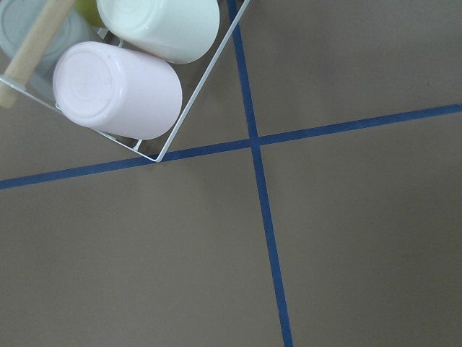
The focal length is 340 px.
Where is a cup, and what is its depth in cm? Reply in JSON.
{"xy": [116, 90], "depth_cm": 23.4}
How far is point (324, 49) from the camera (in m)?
0.40
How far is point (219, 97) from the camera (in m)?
0.40
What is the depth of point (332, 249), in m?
0.38
